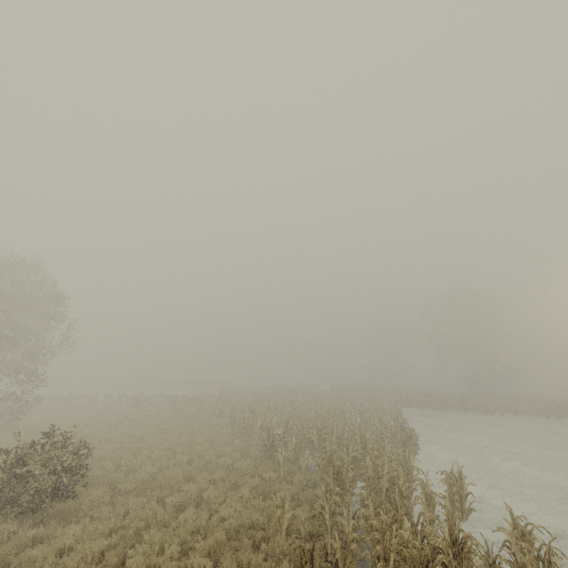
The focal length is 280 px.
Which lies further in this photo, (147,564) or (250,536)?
(250,536)

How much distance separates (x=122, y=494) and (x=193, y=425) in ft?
40.3

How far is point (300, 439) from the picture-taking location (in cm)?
1559

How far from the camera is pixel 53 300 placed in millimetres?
20750

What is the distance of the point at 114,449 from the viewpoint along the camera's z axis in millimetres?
15859

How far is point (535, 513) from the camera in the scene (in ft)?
34.2

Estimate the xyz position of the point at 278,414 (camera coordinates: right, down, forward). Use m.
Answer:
(-0.44, 9.90, 21.62)

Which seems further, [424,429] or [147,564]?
[424,429]

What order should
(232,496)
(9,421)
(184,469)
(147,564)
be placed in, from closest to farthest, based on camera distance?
1. (147,564)
2. (232,496)
3. (184,469)
4. (9,421)

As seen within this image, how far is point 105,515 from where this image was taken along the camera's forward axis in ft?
28.9

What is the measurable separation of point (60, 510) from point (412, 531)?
35.2 ft

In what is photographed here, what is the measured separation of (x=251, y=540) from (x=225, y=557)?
3.67 ft

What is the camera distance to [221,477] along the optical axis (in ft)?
40.1

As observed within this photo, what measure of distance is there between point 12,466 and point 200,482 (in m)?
5.93

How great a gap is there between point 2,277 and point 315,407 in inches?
1025

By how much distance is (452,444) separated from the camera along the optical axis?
19.6 metres

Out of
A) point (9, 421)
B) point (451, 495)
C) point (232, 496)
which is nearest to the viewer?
point (451, 495)

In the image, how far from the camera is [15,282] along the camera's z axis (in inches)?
817

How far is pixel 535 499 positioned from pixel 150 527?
578 inches

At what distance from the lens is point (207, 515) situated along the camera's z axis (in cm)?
880

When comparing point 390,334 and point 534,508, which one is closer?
point 534,508
